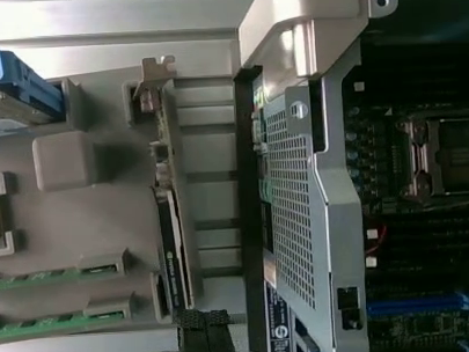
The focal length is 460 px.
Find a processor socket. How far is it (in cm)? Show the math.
Position in the image: (460, 148)
Edge pixels: (455, 110), (461, 195)
Apparent span = √((461 − 455)² + (195 − 110)²) = 85 px
Real span ≈ 6.9 cm
Depth = focal length × real span / apparent span = 460 × 6.9 / 85 = 37.3 cm
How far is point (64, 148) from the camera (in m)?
0.236
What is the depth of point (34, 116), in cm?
30.3
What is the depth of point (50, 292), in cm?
36.7
